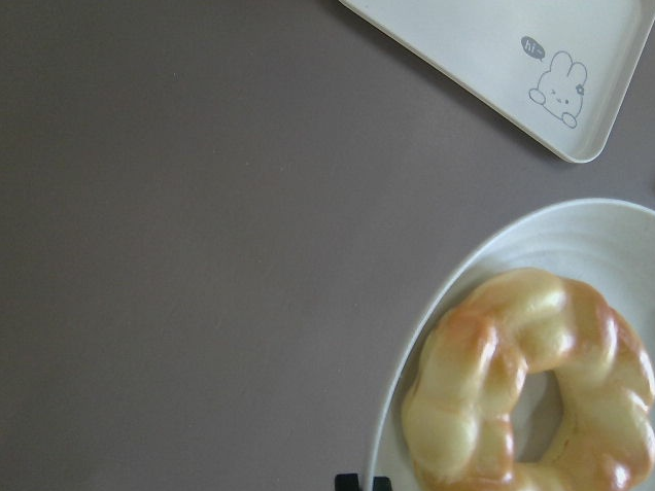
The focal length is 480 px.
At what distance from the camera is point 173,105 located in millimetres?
351

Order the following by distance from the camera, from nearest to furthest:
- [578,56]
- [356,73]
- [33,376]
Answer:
[33,376] < [356,73] < [578,56]

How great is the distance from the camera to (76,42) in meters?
0.332

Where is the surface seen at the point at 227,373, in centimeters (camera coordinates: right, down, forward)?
(-7.5, 9.6, 35.9)

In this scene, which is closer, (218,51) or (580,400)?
(580,400)

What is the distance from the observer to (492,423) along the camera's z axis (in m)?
0.162

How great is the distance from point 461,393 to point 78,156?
298 millimetres

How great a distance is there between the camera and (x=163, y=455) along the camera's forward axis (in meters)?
0.344

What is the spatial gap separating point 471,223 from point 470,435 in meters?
0.287

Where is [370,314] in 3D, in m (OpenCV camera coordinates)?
(0.035, 0.057, 0.394)

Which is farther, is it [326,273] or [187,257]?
[326,273]

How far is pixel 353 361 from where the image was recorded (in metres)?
0.389

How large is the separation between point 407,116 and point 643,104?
0.877 feet

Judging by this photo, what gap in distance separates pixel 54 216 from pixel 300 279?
178 mm

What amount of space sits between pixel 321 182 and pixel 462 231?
134 mm

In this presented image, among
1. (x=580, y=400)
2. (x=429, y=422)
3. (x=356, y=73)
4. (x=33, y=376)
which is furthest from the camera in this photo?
(x=356, y=73)

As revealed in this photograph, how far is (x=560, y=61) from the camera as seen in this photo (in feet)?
1.487

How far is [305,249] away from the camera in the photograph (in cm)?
37.8

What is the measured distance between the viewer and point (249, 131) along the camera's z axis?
36.7cm

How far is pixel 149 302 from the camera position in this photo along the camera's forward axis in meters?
0.344

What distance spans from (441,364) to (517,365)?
0.027m

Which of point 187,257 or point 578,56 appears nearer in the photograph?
point 187,257

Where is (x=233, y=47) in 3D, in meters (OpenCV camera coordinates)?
(-0.071, -0.150, 0.364)
